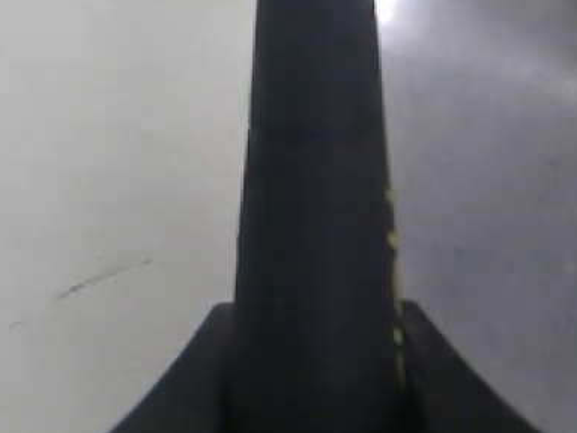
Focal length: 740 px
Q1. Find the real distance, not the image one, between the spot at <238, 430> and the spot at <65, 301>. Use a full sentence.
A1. The spot at <238, 430> and the spot at <65, 301> are 281 mm apart.

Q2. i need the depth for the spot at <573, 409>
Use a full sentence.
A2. The image puts the spot at <573, 409> at a depth of 176 mm.

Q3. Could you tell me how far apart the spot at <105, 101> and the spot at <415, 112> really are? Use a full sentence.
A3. The real-world distance between the spot at <105, 101> and the spot at <415, 112> is approximately 196 mm.

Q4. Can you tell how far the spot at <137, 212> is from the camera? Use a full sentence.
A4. Relative to the camera, the spot at <137, 212> sits at a depth of 330 mm.

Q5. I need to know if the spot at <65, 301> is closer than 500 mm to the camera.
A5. yes

